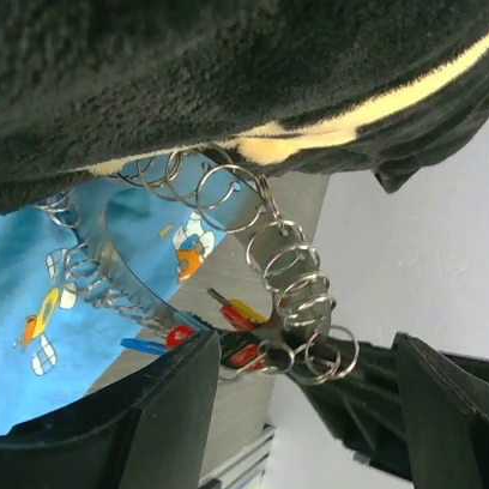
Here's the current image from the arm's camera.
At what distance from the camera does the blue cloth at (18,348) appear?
20.6 centimeters
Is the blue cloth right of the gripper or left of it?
left
